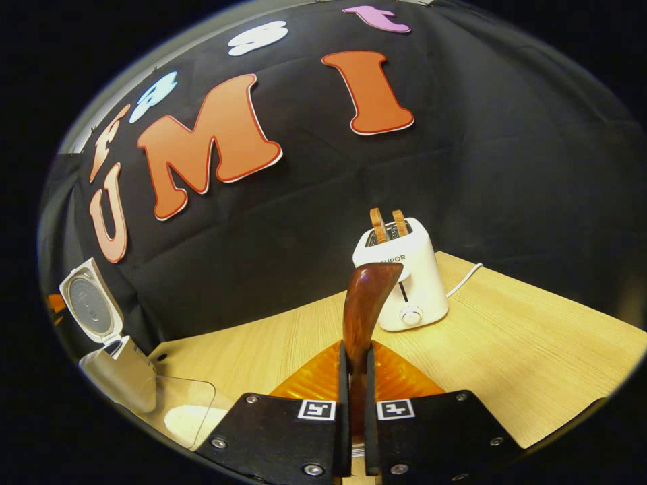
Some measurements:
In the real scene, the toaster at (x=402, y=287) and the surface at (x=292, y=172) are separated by 338 mm, point to point.
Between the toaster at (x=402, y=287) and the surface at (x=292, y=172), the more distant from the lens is the surface at (x=292, y=172).
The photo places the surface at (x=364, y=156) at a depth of 438 mm.
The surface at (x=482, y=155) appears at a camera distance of 396 mm.
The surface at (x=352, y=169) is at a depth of 447 mm.
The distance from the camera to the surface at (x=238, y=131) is 392 mm.
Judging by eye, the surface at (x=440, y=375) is 198 mm from the camera.
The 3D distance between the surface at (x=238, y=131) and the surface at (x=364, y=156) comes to 292 mm.
